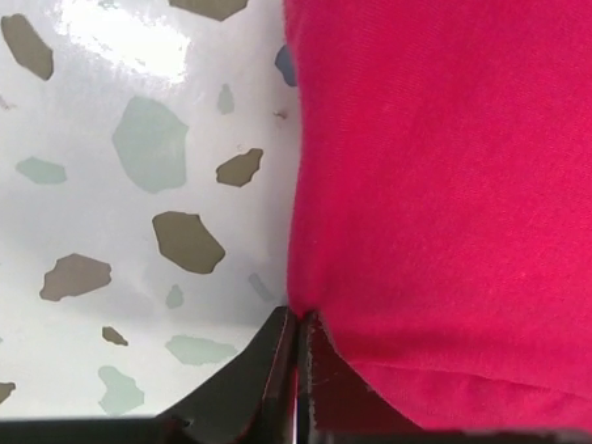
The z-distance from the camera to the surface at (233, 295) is 14.7 centimeters.
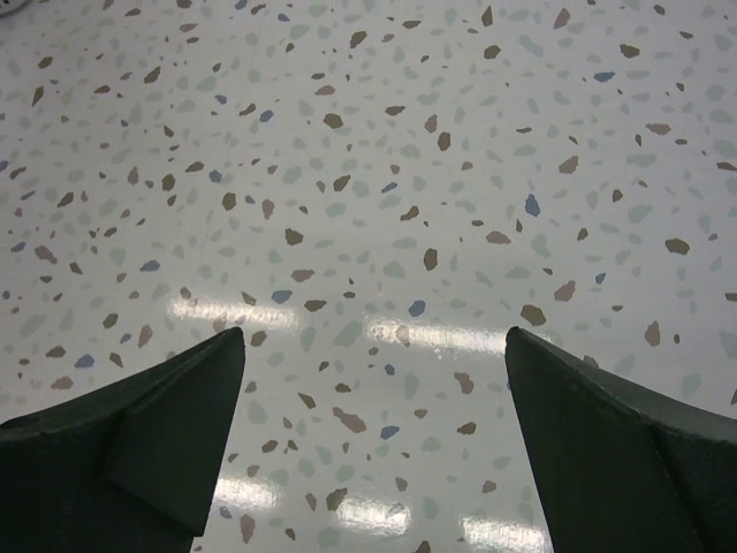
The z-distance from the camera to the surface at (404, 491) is 34.9 centimeters.
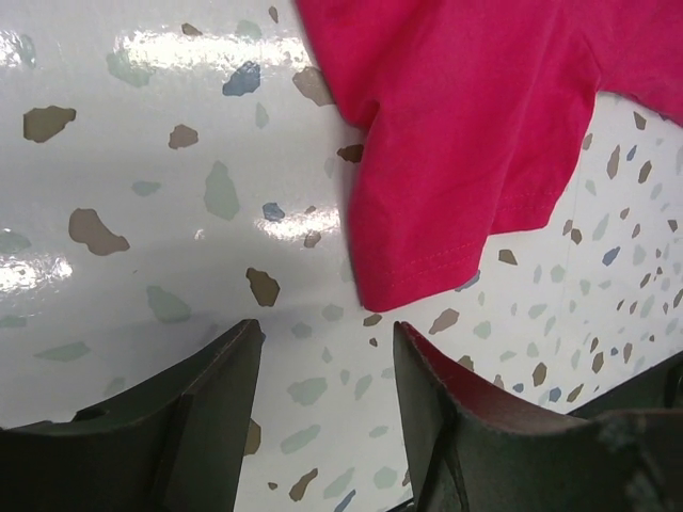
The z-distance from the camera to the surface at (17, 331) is 13.4 centimeters.
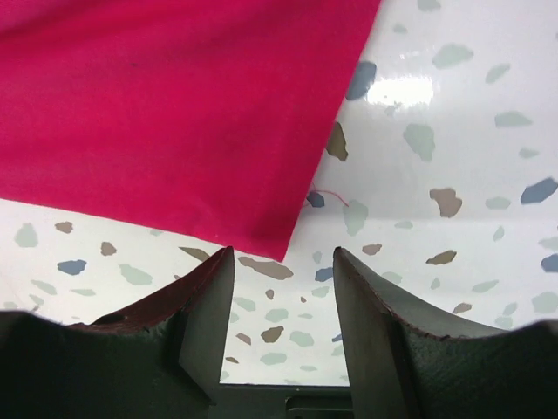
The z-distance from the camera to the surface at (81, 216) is 17.7 centimeters.
